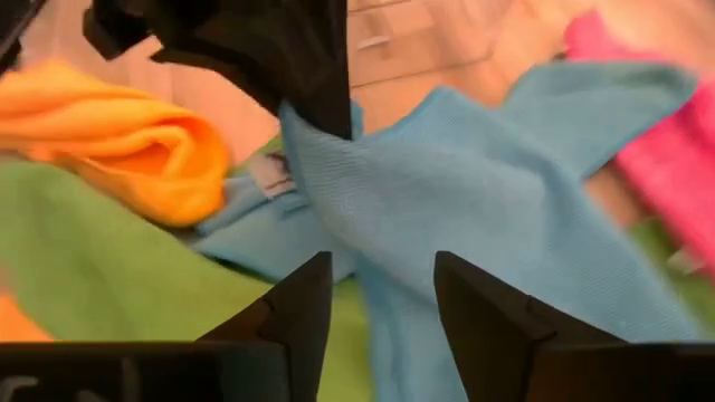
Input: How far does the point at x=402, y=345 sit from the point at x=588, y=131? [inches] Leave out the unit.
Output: 8.3
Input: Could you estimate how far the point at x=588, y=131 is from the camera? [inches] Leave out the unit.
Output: 10.6
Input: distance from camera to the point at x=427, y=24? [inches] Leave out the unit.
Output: 14.3
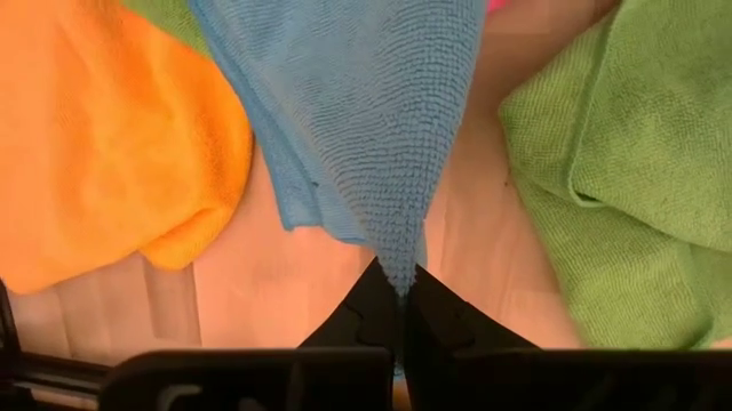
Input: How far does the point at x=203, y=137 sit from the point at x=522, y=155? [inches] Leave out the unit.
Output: 7.6
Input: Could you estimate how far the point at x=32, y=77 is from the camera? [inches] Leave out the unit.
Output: 10.0
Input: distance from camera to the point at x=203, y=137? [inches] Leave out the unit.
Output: 9.4
